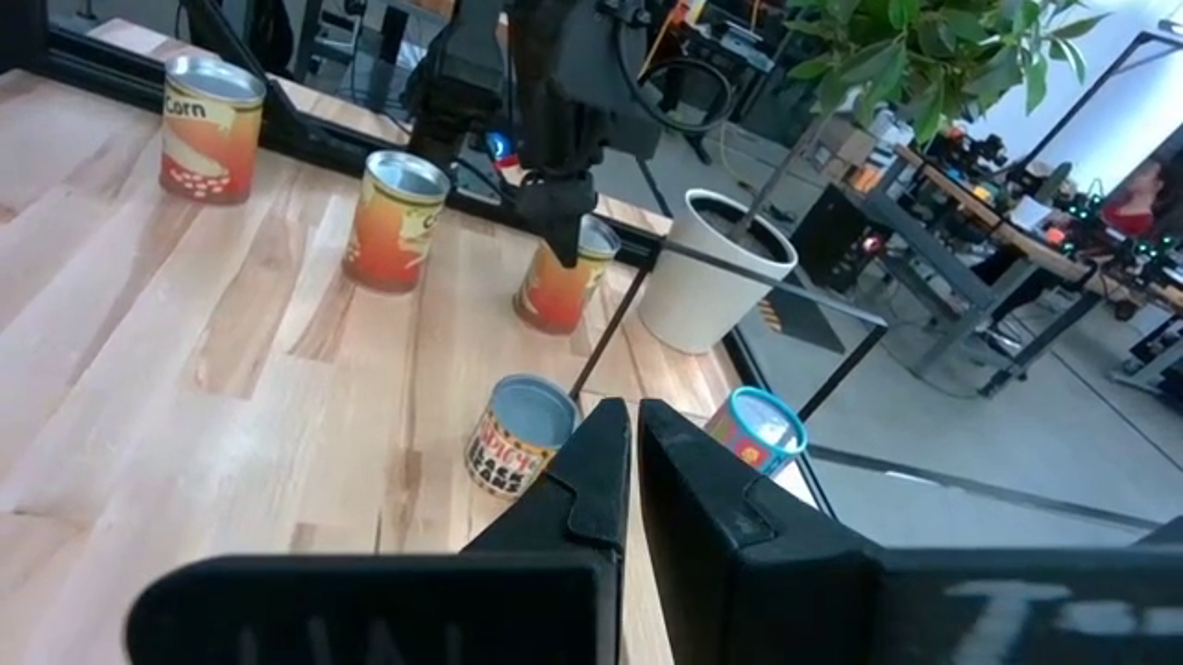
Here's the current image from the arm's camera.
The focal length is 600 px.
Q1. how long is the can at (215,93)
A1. 11.5 cm end to end.

